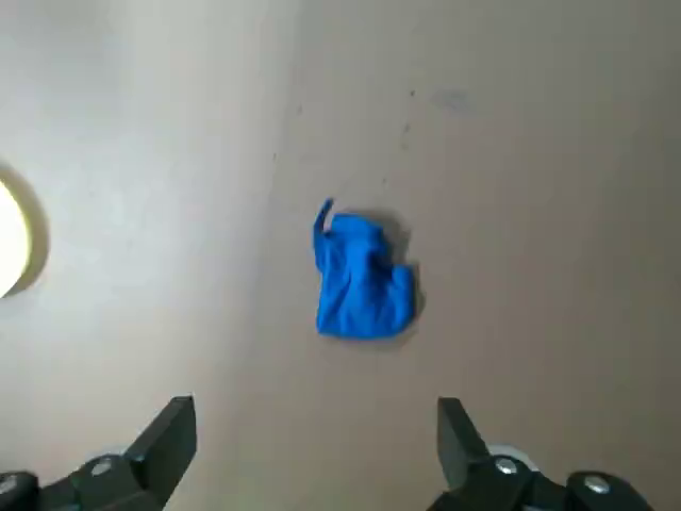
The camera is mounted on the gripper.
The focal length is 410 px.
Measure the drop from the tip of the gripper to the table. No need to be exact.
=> 341 millimetres
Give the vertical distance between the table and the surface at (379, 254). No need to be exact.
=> 24 millimetres
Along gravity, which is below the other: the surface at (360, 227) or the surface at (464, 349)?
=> the surface at (464, 349)
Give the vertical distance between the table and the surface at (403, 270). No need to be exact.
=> 16 millimetres
